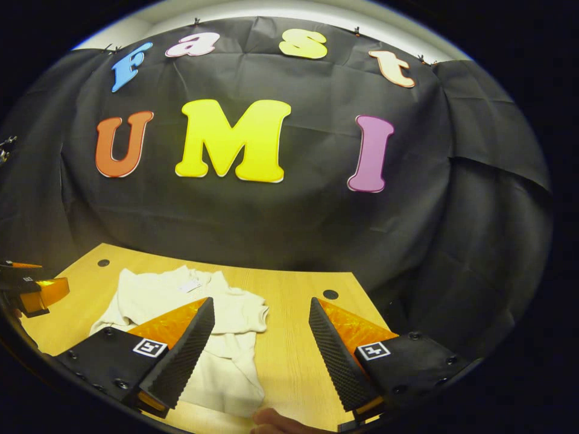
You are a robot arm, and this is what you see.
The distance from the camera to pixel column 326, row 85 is 23.7 inches.
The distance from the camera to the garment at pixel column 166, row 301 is 16.3 inches.
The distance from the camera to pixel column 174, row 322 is 3.5 inches.
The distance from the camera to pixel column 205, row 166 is 24.3 inches.
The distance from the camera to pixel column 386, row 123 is 25.4 inches.
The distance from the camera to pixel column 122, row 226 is 24.6 inches.
